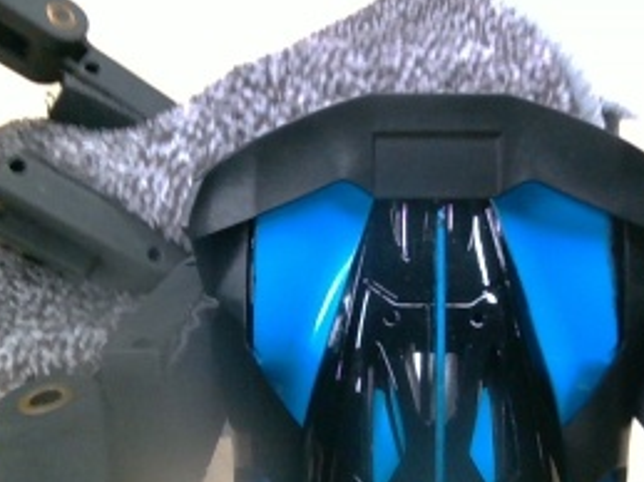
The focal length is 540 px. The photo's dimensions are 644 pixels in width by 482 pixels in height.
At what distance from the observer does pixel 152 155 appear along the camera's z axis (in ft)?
0.35

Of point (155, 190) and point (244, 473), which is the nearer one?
point (244, 473)

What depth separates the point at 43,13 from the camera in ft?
0.36

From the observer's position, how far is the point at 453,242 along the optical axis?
0.242 ft

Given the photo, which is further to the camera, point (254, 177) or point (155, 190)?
point (155, 190)

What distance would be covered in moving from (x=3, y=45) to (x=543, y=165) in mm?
109

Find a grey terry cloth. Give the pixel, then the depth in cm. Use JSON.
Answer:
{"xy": [381, 50], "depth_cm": 10.4}

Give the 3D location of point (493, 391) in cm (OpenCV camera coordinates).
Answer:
(2.4, 2.1, 7.4)

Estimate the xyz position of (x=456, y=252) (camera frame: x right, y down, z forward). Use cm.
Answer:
(1.9, 0.2, 7.4)

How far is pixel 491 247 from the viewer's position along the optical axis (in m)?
0.07

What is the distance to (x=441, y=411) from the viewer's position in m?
0.07

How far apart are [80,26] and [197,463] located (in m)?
0.09

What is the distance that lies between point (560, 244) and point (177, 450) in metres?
0.06

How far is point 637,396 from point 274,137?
0.06 metres

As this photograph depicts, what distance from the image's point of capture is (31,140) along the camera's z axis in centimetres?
11.3

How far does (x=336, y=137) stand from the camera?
7.1 cm

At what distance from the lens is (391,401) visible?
76mm
